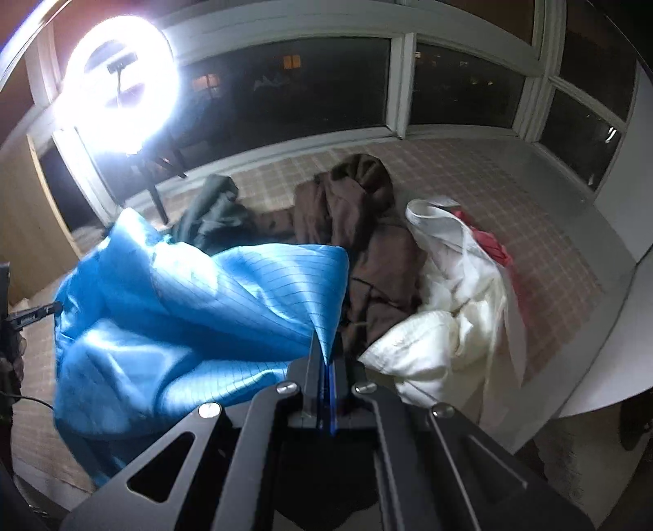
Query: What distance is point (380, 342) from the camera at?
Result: It's 0.245 metres away.
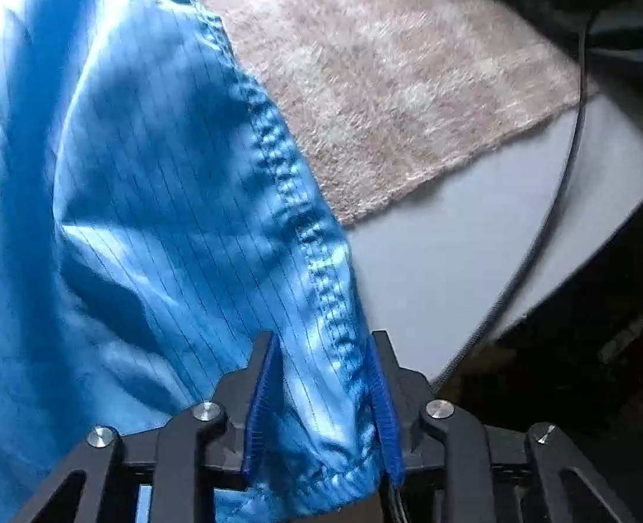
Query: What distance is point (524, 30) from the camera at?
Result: It's 0.192 metres away.
